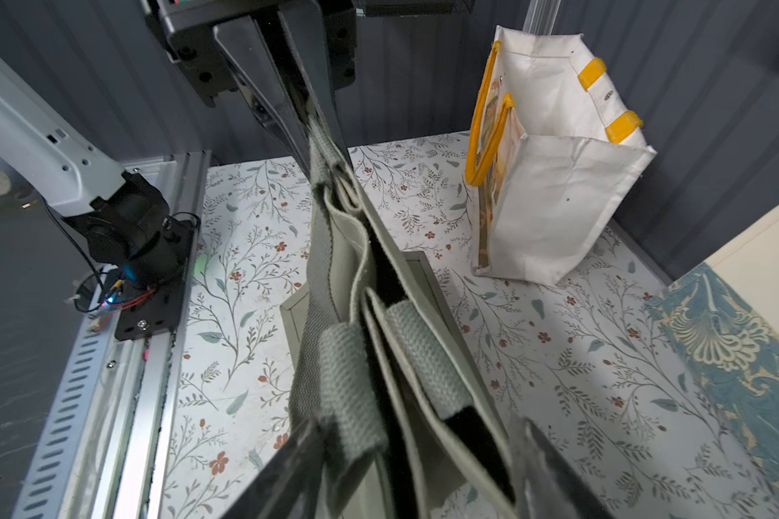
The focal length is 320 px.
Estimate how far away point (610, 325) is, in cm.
46.9
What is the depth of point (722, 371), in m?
0.414
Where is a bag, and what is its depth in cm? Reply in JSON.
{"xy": [560, 154], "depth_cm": 35.5}
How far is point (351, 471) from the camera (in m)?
0.078
